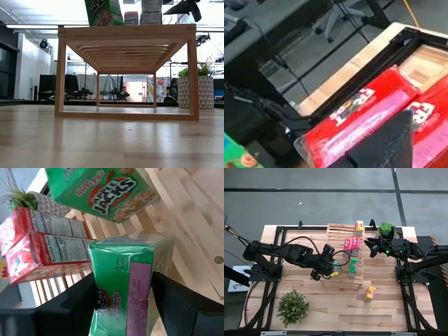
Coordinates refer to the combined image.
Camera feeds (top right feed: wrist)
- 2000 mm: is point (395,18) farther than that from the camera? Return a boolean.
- true
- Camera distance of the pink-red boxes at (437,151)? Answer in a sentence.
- It's 145 mm away.
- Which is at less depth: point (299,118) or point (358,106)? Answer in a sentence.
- I'd say point (358,106).
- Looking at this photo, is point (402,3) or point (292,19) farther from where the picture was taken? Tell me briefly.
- Looks like point (402,3).
